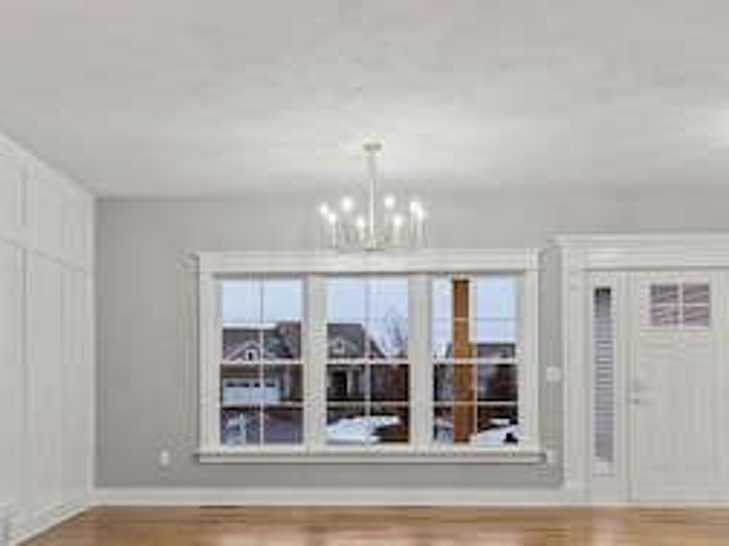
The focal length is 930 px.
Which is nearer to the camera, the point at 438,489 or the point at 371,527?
the point at 371,527

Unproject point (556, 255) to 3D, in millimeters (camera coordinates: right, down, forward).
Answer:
(1573, -114, 7863)

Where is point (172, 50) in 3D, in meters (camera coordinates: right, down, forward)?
(-0.90, -1.01, 4.42)

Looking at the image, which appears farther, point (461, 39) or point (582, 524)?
point (582, 524)

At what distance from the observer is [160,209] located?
788 cm

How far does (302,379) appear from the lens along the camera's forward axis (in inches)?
308

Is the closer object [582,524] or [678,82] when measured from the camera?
[678,82]

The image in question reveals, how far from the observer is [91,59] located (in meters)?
4.51

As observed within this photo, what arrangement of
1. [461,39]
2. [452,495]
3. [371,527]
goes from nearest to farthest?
[461,39], [371,527], [452,495]

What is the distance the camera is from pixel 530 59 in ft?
15.3

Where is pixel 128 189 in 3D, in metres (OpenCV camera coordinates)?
(-1.89, -0.65, 7.45)

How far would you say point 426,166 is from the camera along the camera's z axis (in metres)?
6.84

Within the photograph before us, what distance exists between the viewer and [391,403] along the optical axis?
7.83 metres

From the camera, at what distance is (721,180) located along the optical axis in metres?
7.44

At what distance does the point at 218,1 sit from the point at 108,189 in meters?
3.87

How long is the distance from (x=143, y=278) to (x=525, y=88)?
3944 millimetres

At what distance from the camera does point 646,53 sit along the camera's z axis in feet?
15.2

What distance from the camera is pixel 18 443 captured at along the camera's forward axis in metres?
5.92

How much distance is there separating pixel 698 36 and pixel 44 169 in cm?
433

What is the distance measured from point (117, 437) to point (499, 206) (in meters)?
3.73

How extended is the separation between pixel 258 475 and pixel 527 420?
2288 mm

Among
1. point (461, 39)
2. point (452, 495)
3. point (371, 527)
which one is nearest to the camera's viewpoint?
point (461, 39)

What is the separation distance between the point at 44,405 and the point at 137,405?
1.30m
